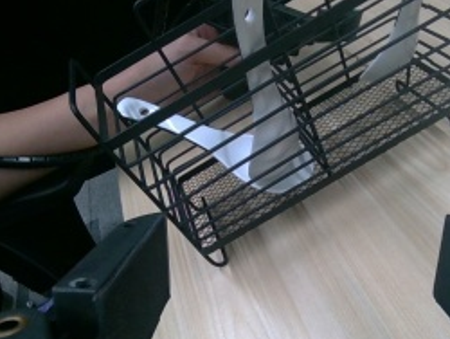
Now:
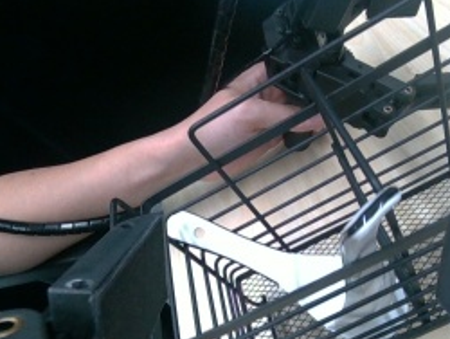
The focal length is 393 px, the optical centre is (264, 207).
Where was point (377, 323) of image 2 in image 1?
[288, 174]
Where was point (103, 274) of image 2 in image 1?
on the gripper
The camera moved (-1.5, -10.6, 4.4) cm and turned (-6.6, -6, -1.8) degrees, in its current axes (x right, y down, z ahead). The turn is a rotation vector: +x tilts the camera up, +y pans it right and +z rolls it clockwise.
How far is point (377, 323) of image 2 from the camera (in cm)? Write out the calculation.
Match in image 1: (288, 174)
Lens distortion: small
With the camera's turn undone = (288, 174) rotated by (6.6, 6, 1.8) degrees = (332, 128)
Disparity in y = 128 - 323 = -195 px
Pixels from centre = 128 - 207 = -79 px
Depth = (focal length * move down - pixels from centre * move ahead) / disparity = (393 * (-10.6) - (-79) * 4.4) / (-195) = (-4165.8 - (-347.6)) / (-195) = -3818.2 / (-195) = 19.6 cm
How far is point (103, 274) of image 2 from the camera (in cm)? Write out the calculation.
Match in image 1: it moves with the camera, so can't triangulate
Estimated depth: about 6.9 cm
